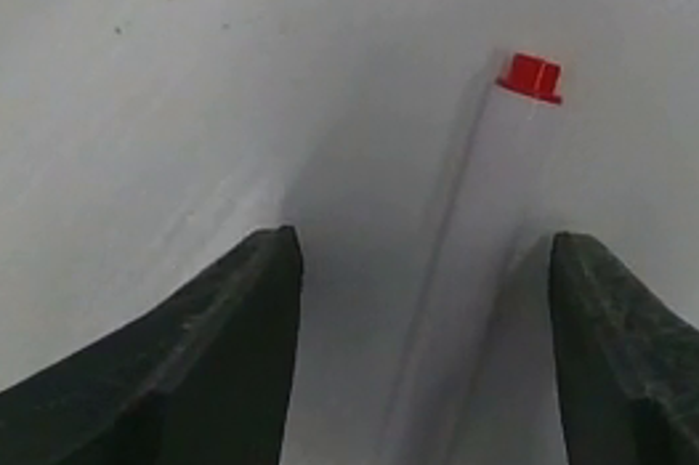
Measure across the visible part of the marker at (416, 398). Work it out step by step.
True span ≈ 1.1 cm
Opposite edges: (392, 391), (461, 411)
Span in pixels = sqrt((461 - 392)^2 + (411 - 391)^2) = 72 px
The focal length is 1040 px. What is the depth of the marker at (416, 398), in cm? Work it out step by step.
Distance = focal length * true span / span in pixels = 1040 * 1.1 / 72 = 15.9 cm
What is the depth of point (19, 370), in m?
0.155
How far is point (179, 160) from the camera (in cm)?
14.9
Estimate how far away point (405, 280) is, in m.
0.151
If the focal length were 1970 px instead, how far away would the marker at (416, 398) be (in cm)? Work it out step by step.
Distance = focal length * true span / span in pixels = 1970 * 1.1 / 72 = 30.1 cm
